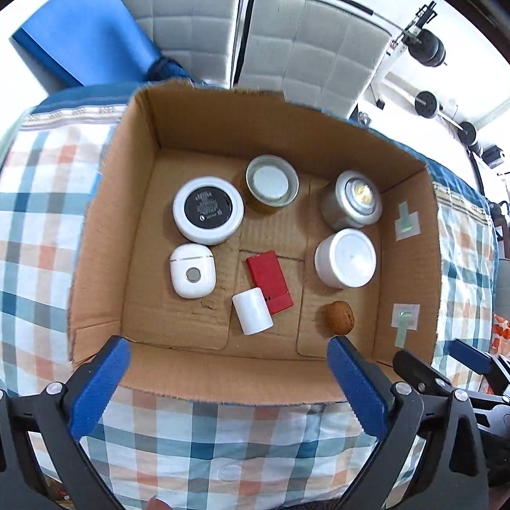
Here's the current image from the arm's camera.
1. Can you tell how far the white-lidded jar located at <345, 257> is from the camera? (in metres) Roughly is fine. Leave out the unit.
0.23
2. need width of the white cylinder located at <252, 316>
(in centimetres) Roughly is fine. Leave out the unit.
3
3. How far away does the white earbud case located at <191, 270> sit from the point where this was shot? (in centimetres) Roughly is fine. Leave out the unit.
23
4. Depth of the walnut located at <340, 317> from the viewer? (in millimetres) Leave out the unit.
240
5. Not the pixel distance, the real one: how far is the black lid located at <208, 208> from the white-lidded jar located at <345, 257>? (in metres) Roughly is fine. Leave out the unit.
0.15
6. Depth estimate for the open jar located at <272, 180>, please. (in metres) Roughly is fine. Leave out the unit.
0.25
